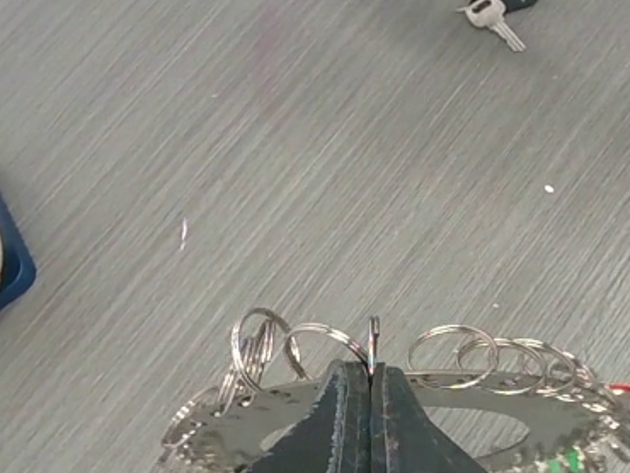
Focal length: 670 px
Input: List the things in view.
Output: silver key with a black item, blue object, metal rings, gripper, grey surface
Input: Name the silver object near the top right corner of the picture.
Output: It is a metal key.
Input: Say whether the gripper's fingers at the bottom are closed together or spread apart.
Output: The gripper's fingers are closed together.
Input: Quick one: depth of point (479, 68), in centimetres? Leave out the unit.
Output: 44.2
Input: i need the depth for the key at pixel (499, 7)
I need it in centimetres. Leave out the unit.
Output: 45.4
